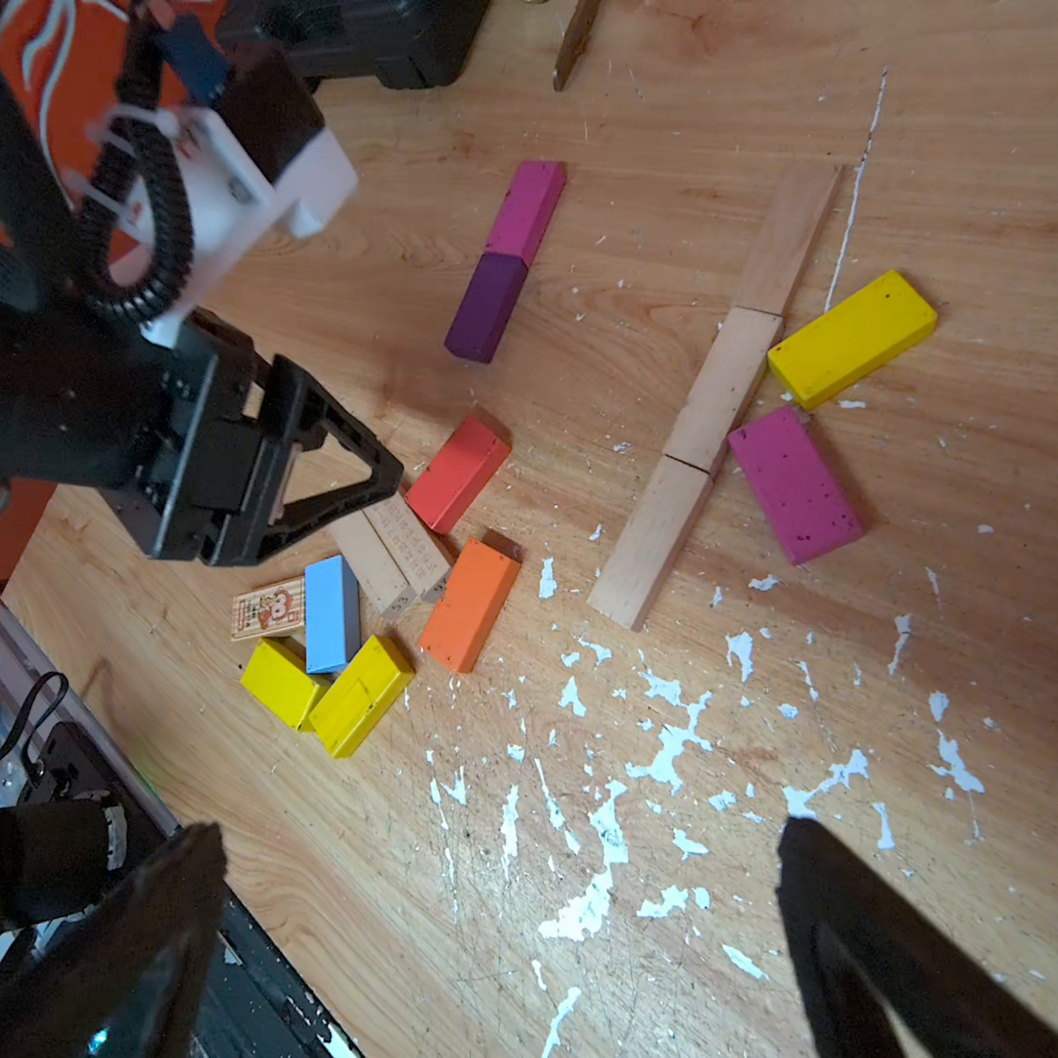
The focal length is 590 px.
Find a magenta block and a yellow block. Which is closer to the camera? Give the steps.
Magenta block: pixel (535, 189), depth ≈ 36.4 cm
Yellow block: pixel (882, 317), depth ≈ 25.7 cm
Compare the depths: 25.7 < 36.4
Closer to the camera: yellow block
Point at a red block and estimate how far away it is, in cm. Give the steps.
Position in the image: (471, 457)
Edge pixels: (422, 520), (492, 429)
Size in pixels = √((492 − 422)² + (520 − 429)²) = 115 px
Actual size ≈ 6.1 cm
Depth = focal length × actual size ÷ size in pixels = 590 × 6.1 ÷ 115 = 31.3 cm
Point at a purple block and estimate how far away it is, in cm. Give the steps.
Position in the image: (800, 497)
Edge pixels: (761, 419), (829, 550)
Size in pixels = √((829 − 761)² + (550 − 419)²) = 148 px
Actual size ≈ 6.1 cm
Depth = focal length × actual size ÷ size in pixels = 590 × 6.1 ÷ 148 = 24.3 cm
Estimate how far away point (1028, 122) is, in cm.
26.2
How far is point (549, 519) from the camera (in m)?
0.31
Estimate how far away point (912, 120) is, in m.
0.28
